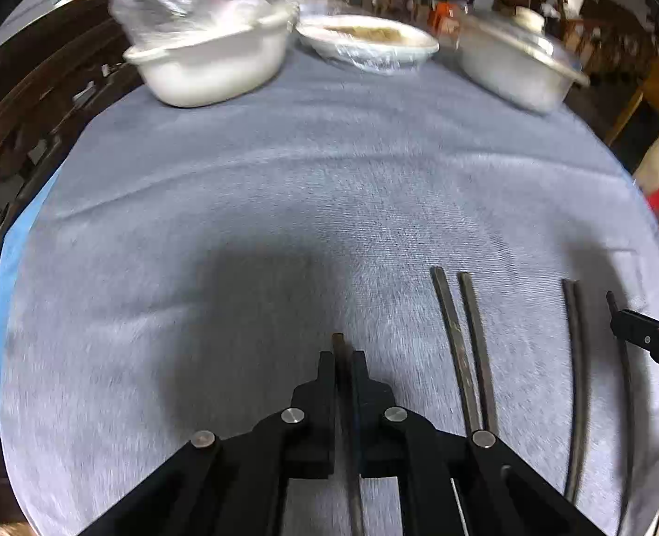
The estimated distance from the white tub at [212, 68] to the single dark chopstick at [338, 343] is 0.248 meters.
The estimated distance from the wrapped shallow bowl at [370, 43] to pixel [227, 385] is 0.393 meters.
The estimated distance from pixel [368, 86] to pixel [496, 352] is 0.267 meters.
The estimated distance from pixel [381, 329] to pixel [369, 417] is 0.059 meters.
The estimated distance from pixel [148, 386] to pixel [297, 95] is 0.260 meters.
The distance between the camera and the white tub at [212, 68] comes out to 0.193 meters.
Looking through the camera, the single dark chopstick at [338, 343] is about 0.131 meters away.
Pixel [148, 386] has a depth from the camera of 0.116 meters.
